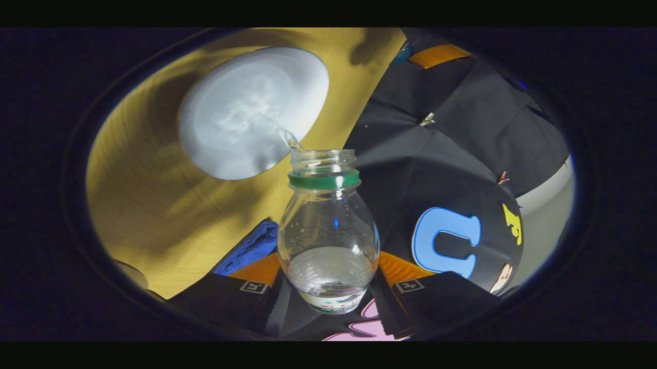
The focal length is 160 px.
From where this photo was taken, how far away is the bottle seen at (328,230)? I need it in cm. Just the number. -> 8.3
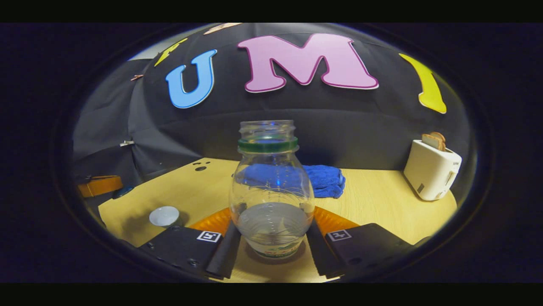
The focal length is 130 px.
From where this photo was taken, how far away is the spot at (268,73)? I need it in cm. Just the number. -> 27.5
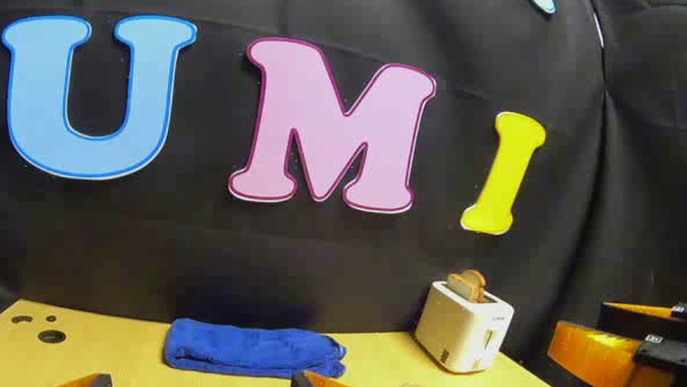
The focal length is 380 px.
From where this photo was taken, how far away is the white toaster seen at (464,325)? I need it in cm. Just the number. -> 68.5
